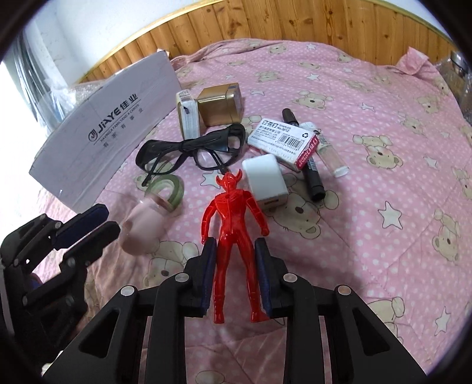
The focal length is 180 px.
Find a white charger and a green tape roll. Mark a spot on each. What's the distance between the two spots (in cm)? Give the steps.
White charger: at (266, 179), depth ~ 14.8 cm
Green tape roll: at (166, 189), depth ~ 19.4 cm
Offset across the image ~ 10.2 cm
Depth offset = 19.4 - 14.8 = 4.6 cm
Total distance = sqrt(offset across the image**2 + depth offset**2) = sqrt(10.2**2 + 4.6**2) = 11.2 cm
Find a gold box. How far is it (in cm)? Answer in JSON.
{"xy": [219, 102], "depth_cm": 21.0}
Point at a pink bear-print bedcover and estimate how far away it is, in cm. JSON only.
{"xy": [368, 236], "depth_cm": 11.5}
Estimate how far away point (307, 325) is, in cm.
4.9
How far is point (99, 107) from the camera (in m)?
0.191
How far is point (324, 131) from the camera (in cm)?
19.0
